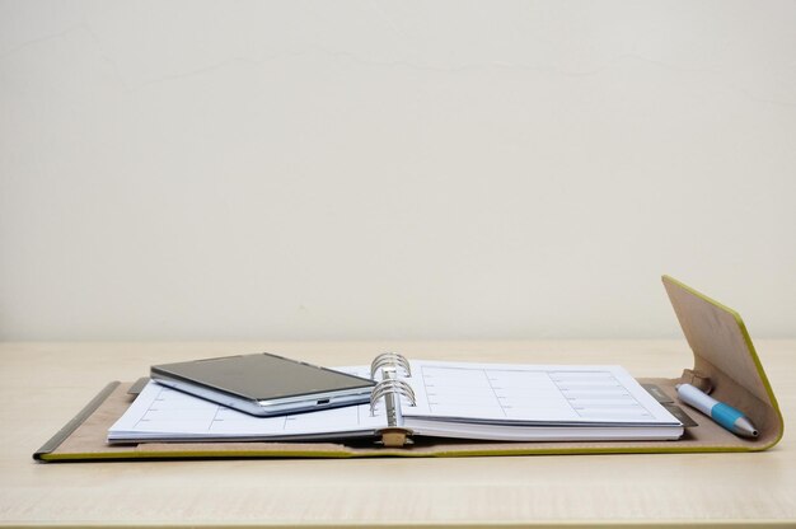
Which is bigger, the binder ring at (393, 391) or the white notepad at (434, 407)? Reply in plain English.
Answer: Going with the white notepad.
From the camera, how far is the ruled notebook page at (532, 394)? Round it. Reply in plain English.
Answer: The camera is 75 cm from the ruled notebook page at (532, 394).
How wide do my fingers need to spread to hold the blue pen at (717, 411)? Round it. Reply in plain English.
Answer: Best guess: 1 cm.
